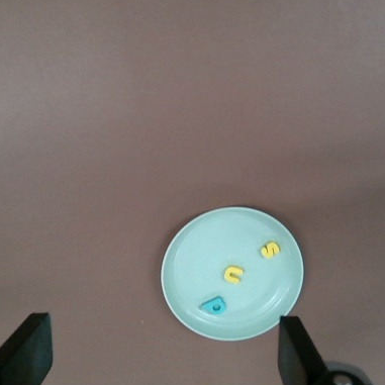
The straight-line distance between the gripper tips and the green plate @ (198, 262) is 39.5 centimeters.
